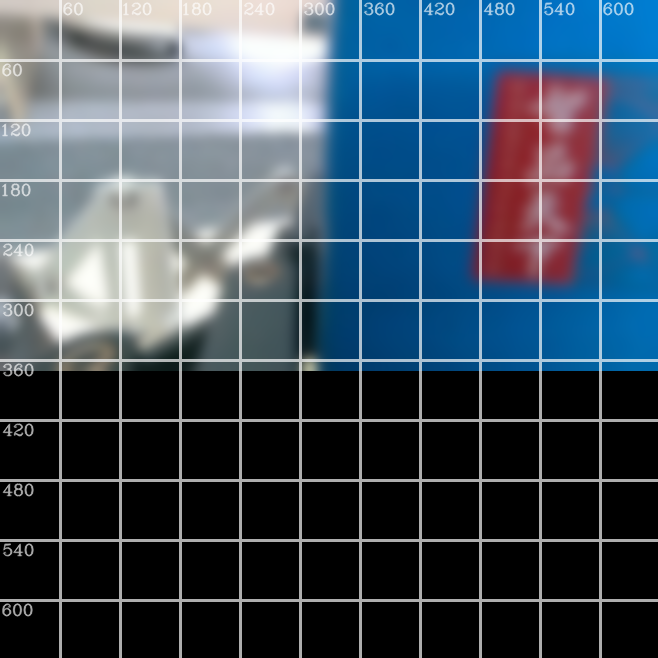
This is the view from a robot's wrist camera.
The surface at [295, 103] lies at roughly 1.78 m from the camera.
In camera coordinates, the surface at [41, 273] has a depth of 0.20 m.
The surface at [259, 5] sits 1.33 m from the camera.
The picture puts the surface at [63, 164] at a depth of 1.28 m.
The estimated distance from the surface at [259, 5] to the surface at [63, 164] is 0.72 m.
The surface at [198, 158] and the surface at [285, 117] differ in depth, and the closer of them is the surface at [198, 158].
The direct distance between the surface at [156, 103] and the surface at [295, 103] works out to 0.51 m.
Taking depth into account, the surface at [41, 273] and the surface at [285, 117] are 1.52 m apart.
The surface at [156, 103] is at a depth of 1.58 m.
